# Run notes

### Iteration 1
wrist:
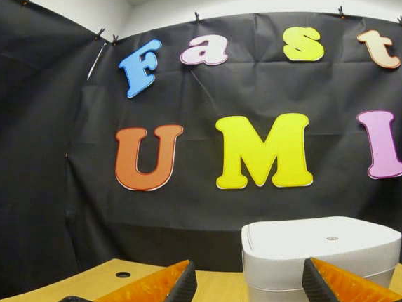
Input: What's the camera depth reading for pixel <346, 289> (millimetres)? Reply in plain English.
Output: The range from the camera to pixel <346, 289> is 80 mm.
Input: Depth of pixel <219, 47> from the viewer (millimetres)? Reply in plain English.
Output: The distance between the lens and pixel <219, 47> is 926 mm.

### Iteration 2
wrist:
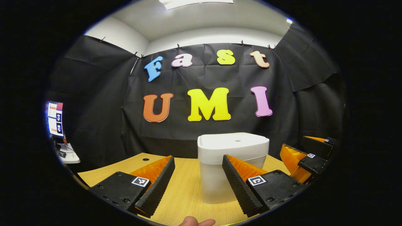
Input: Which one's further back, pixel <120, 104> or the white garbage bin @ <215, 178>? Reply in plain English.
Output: As for pixel <120, 104> and the white garbage bin @ <215, 178>, the farther away is pixel <120, 104>.
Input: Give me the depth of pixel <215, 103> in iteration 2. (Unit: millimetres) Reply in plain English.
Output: The z-distance from the camera to pixel <215, 103> in iteration 2 is 781 mm.
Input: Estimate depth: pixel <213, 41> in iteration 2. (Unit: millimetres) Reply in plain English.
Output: The photo places pixel <213, 41> in iteration 2 at a depth of 871 mm.
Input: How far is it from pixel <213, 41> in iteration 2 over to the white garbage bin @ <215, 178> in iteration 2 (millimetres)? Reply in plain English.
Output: Pixel <213, 41> in iteration 2 and the white garbage bin @ <215, 178> in iteration 2 sit about 1350 mm from each other.
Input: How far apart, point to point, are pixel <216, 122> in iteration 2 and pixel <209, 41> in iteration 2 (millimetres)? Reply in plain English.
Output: Measured point to point, pixel <216, 122> in iteration 2 and pixel <209, 41> in iteration 2 are 1085 mm apart.
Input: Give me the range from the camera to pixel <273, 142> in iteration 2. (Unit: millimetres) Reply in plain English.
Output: Pixel <273, 142> in iteration 2 has a depth from the camera of 670 mm.
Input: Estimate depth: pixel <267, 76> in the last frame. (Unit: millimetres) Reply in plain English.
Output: Looking through the camera, pixel <267, 76> in the last frame is about 711 mm away.
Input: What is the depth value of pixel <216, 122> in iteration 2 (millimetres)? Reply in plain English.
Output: The estimated depth of pixel <216, 122> in iteration 2 from the camera is 768 mm.
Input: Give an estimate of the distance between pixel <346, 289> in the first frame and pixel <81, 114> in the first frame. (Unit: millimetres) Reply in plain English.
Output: Measured in 3D, the distance from pixel <346, 289> in the first frame to pixel <81, 114> in the first frame is 1111 mm.
